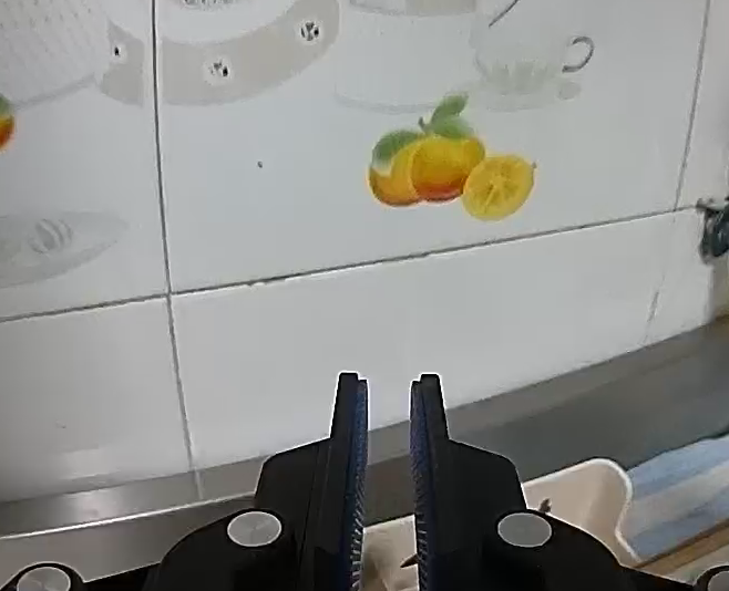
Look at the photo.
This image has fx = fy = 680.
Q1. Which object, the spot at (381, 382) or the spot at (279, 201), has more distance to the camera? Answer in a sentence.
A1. The spot at (381, 382) is the farther one.

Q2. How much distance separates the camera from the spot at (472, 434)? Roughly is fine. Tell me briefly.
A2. Somewhere near 40 cm.

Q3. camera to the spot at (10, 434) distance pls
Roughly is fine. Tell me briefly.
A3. Maybe 31 cm.

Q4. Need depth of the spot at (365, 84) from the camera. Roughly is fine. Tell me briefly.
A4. Roughly 30 cm.

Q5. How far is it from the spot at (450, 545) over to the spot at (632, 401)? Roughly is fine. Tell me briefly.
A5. Estimated: 43 cm.

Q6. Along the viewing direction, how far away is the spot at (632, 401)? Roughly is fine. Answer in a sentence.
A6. I'd estimate 46 cm.

